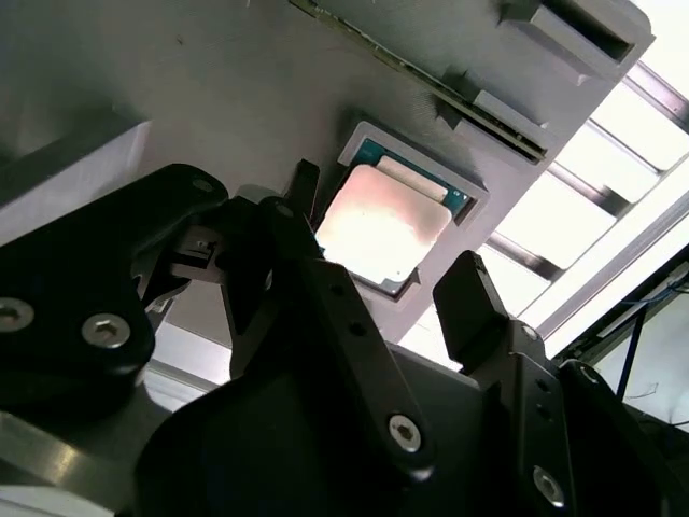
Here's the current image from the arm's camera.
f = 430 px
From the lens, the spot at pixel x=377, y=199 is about 15.8cm away.
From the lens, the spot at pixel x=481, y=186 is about 16.9cm away.
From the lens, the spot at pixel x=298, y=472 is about 5.9cm away.
